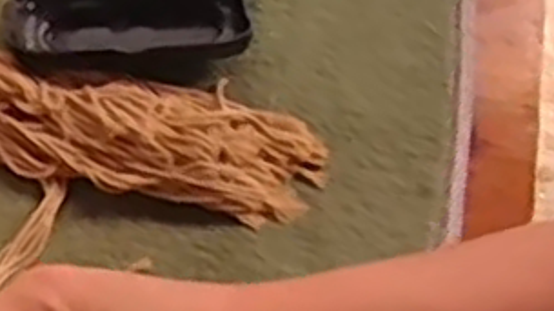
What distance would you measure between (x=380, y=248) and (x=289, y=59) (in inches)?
4.16

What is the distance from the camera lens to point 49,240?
0.494 m

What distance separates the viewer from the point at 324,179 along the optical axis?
0.513 m

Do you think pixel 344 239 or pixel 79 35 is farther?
pixel 79 35

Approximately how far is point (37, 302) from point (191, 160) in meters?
0.174

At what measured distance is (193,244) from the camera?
0.497 m

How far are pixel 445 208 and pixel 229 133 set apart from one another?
10.2cm

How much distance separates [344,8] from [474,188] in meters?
0.113

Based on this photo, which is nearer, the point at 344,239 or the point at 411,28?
the point at 344,239

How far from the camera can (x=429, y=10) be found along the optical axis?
560 millimetres

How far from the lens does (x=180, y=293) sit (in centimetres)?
36.3

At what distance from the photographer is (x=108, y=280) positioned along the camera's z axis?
352mm

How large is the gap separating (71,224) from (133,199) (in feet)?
0.092

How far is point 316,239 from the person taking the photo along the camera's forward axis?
49.8cm

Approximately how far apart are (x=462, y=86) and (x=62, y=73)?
0.613 ft

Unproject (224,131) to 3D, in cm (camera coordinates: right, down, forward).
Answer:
(-2.3, -1.1, 50.9)

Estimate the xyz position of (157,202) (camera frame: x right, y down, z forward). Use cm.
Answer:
(-5.2, 2.0, 50.2)

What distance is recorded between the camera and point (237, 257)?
491mm

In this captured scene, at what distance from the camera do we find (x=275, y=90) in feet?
1.755

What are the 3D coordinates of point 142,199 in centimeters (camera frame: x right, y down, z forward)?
(-5.8, 1.9, 50.2)

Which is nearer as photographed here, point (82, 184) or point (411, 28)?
point (82, 184)
